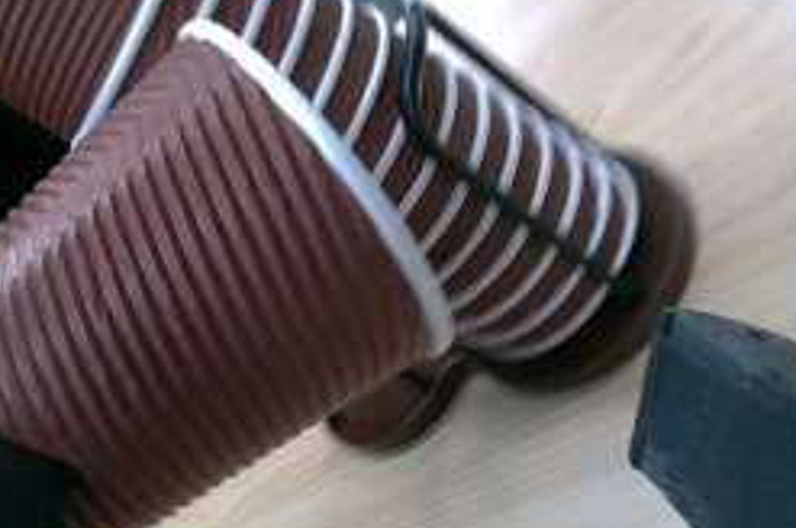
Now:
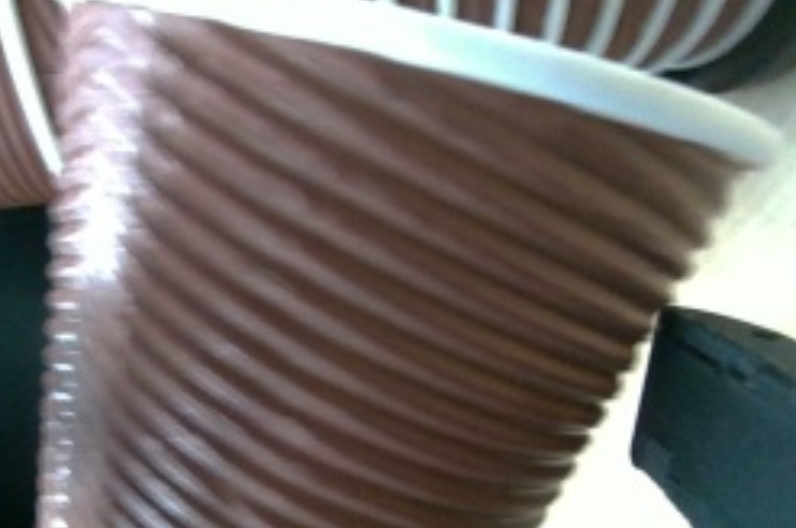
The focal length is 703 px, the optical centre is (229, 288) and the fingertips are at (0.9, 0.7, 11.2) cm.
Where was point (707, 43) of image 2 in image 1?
[520, 343]
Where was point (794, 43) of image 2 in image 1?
[560, 375]
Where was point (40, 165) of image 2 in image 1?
[88, 102]
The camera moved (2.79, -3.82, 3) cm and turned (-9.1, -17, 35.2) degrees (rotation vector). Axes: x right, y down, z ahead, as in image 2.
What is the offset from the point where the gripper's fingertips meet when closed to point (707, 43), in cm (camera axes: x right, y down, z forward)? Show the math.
Match in image 1: (520, 343)
Lens distortion: small
With the camera's turn undone = (520, 343) rotated by (9.1, 17, -35.2) degrees = (739, -52)
Disparity in y = -52 − 43 = -95 px
Pixels from centre = -52 − 288 = -340 px
Depth = (focal length × move down − pixels from centre × move ahead) / disparity = (703 × (-3.82) − (-340) × 3) / (-95) = (-2685.46 − (-1020)) / (-95) = -1665.46 / (-95) = 17.5 cm
Right of the camera = (x − centre x) × depth / focal length = (707 − 229) × 17.5 / 703 = 11.9 cm
Down from the camera = (y − centre y) × depth / focal length = (43 − 288) × 17.5 / 703 = -6.1 cm
From the fingertips = (right, down, depth) − fingertips = (11.9, -6.1, 17.5) − (0.9, 0.7, 11.2) = (11.0, -6.8, 6.3) cm
Would closing now pinch that exact spot? no
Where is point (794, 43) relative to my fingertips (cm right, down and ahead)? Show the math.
Match in image 1: (560, 375)
Lens distortion: small
With the camera's turn undone = (560, 375) rotated by (9.1, 17, -35.2) degrees = (811, -53)
Disparity in y = -53 − 43 = -96 px
Pixels from centre = -53 − 288 = -341 px
Depth = (focal length × move down − pixels from centre × move ahead) / disparity = (703 × (-3.82) − (-341) × 3) / (-96) = (-2685.46 − (-1023)) / (-96) = -1662.46 / (-96) = 17.3 cm
Right of the camera ≈ 14.0 cm
Down from the camera ≈ -6.2 cm
From the fingertips = (right, down, depth) − fingertips = (14.0, -6.2, 17.3) − (0.9, 0.7, 11.2) = (13.1, -6.9, 6.1) cm
Would closing now pinch that exact spot? no
